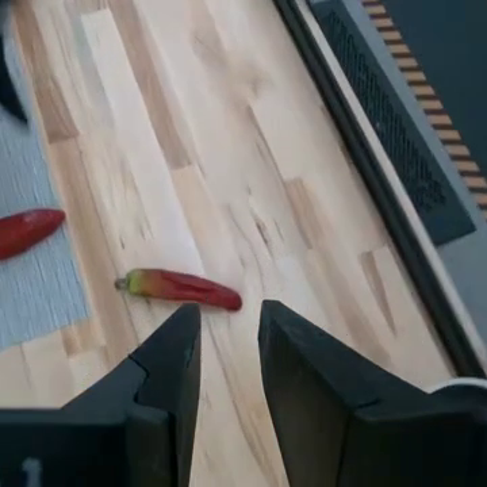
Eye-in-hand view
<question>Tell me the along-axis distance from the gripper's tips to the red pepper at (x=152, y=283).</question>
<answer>Close to 34.0 centimetres.</answer>
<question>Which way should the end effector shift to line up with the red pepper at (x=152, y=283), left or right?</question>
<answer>That's left.</answer>
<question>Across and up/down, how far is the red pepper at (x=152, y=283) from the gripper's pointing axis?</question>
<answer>The gripper should go 5.1 centimetres left and 15.2 centimetres down.</answer>
